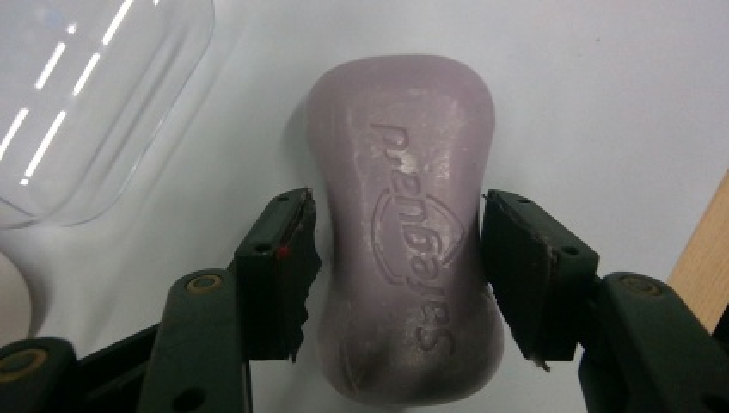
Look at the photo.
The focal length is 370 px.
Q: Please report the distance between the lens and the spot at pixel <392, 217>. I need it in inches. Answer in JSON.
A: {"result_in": 3.2}
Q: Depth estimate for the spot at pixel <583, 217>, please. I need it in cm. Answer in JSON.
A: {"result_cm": 12.1}
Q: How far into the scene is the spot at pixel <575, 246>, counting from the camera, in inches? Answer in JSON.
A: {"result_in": 2.8}
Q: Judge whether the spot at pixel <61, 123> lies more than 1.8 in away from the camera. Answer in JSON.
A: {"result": true}
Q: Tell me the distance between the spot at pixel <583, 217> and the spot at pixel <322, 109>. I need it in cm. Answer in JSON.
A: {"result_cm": 9.3}
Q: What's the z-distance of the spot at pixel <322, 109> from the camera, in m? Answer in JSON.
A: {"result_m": 0.083}
